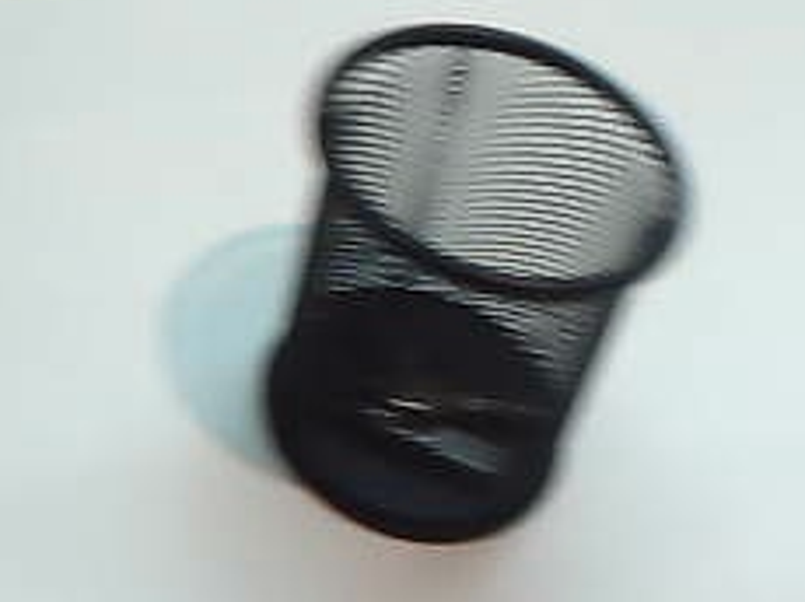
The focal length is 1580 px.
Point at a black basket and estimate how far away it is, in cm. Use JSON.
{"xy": [502, 190], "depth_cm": 41.4}
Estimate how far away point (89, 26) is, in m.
0.525
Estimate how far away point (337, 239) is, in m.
0.357
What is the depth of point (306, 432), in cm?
40.2
